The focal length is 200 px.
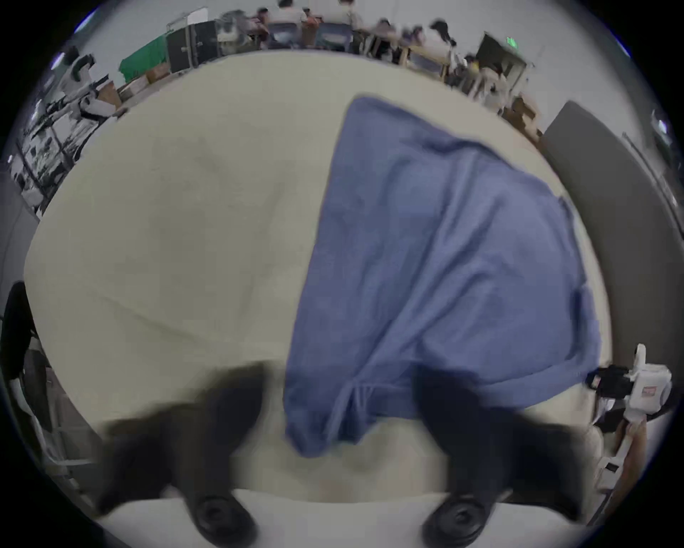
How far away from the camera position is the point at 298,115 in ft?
0.694

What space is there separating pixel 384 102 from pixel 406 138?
103mm

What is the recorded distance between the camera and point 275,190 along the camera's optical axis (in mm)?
169

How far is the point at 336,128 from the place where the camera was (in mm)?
210

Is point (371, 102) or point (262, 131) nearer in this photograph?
point (262, 131)

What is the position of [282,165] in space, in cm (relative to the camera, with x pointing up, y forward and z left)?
(10.7, 17.4, 5.8)

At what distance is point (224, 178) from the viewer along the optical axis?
0.159 meters

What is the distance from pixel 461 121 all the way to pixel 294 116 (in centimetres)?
37.9

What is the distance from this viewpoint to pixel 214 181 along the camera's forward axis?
0.158 m

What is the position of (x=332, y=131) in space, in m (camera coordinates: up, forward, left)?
(0.173, 0.206, 0.012)

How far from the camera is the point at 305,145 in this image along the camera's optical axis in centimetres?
18.8

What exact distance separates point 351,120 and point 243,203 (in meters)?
0.189

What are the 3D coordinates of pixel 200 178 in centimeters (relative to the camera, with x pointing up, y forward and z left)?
(9.7, 15.7, 14.3)

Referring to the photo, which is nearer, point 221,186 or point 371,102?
point 221,186

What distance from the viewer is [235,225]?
15.8 centimetres

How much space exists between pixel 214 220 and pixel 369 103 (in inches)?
11.37

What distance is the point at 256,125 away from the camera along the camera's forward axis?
0.634ft

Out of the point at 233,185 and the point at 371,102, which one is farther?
the point at 371,102

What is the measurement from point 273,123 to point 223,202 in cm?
13.1

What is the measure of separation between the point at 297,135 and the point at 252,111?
0.352 feet

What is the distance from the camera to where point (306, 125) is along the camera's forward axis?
0.667 ft
